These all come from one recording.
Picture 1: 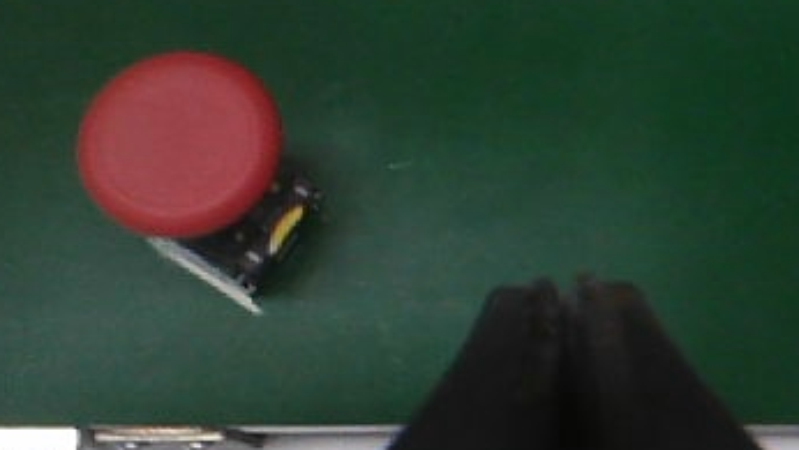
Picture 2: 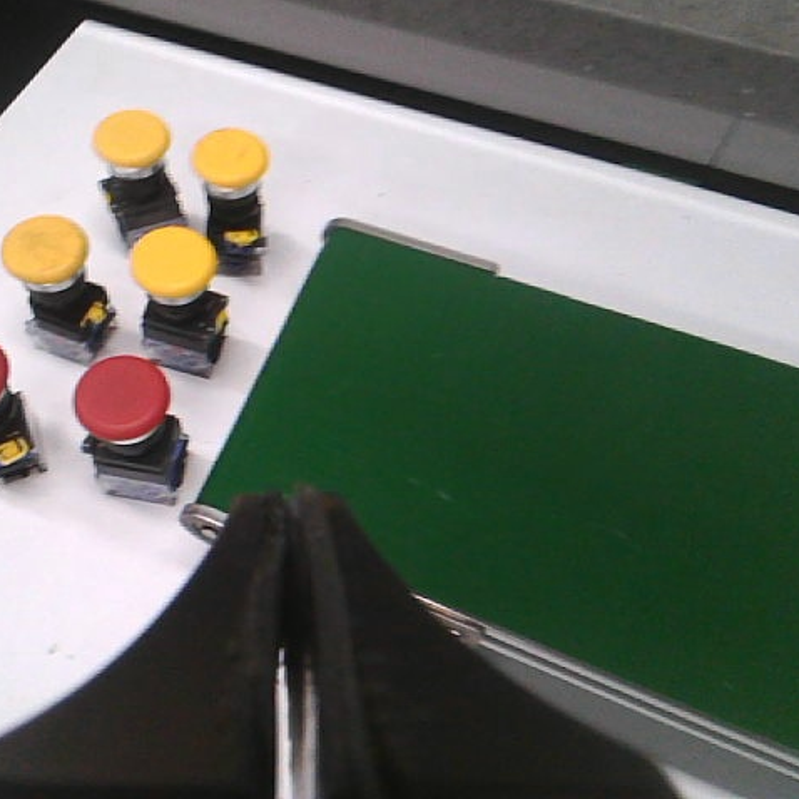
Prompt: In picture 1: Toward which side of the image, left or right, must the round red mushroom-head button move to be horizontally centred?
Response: Right.

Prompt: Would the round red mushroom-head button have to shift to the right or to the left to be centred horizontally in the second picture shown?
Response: Right.

